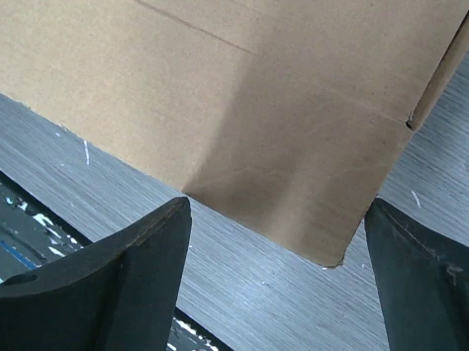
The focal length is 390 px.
Relative to the jaws, the side-to-side position of the cardboard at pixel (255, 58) is 0.006 m to the left.
Along the camera's viewing axis, the cardboard is 0.125 m out.
